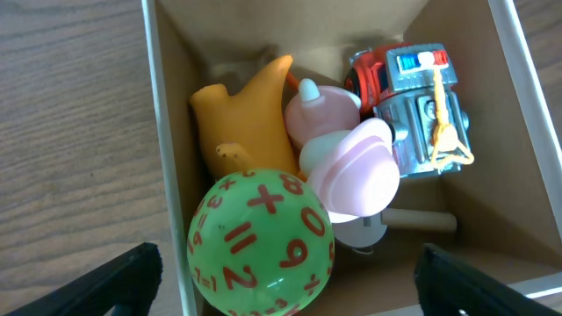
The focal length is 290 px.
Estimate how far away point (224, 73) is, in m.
0.240
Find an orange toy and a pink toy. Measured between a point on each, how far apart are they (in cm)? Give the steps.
Orange toy: pixel (242, 132), depth ≈ 17.6 cm
Pink toy: pixel (322, 109), depth ≈ 18.6 cm
Offset across the image ≈ 5.3 cm
Depth offset = 18.6 - 17.6 = 1.0 cm
Total distance = sqrt(offset across the image^2 + depth offset^2) = sqrt(5.3^2 + 1.0^2) = 5.4 cm
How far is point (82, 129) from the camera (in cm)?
23.3
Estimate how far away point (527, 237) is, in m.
0.159
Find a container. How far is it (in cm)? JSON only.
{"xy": [209, 35], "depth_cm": 20.0}
